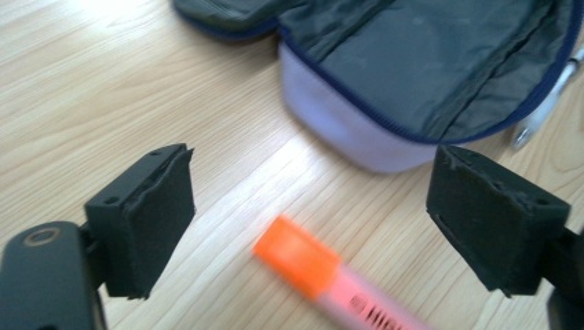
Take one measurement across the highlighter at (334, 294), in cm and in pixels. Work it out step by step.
Physical size ≈ 2.3 cm
Opposite edges: (323, 309), (353, 271)
Size in pixels = √((353 − 323)² + (309 − 271)²) = 48 px
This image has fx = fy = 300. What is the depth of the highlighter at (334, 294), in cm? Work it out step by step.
Distance = focal length × physical size ÷ size in pixels = 300 × 2.3 ÷ 48 = 14.4 cm
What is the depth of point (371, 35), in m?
0.219
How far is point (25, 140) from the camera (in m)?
0.179
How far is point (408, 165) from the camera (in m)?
0.167
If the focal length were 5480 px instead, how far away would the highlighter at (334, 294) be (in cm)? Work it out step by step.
Distance = focal length × physical size ÷ size in pixels = 5480 × 2.3 ÷ 48 = 262.6 cm
